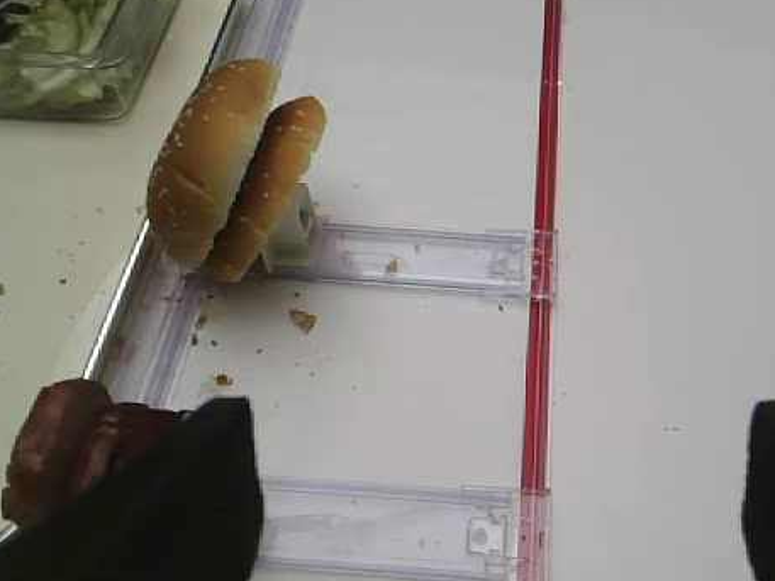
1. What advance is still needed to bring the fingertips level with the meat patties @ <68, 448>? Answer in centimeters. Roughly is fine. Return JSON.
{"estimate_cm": 13}
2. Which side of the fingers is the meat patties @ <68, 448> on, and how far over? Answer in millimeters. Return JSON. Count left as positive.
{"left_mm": 141}
